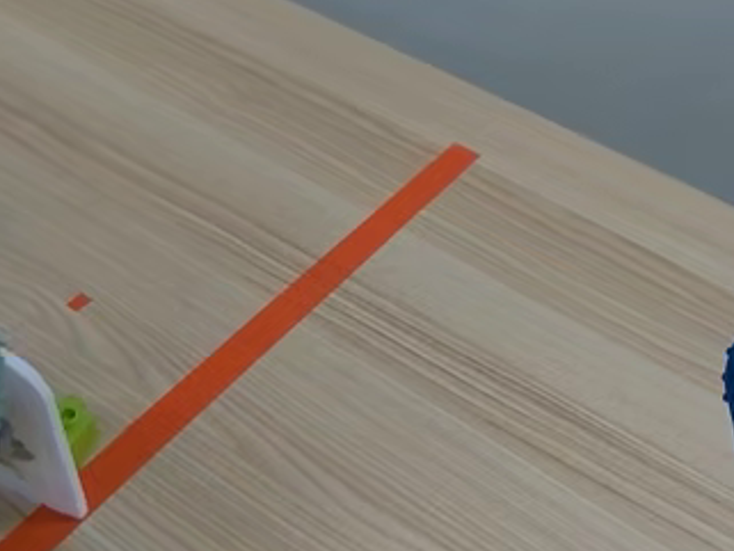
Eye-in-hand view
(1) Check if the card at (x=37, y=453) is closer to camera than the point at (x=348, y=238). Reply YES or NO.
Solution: YES
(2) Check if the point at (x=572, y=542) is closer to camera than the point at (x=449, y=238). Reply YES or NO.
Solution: YES
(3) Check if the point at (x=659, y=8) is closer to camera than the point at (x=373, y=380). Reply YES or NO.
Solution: NO
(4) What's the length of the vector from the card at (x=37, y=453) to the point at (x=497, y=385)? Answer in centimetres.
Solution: about 21.1 centimeters
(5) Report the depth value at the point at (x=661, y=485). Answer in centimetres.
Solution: about 40.6 centimeters
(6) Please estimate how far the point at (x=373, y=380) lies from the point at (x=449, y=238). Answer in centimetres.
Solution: about 11.1 centimeters
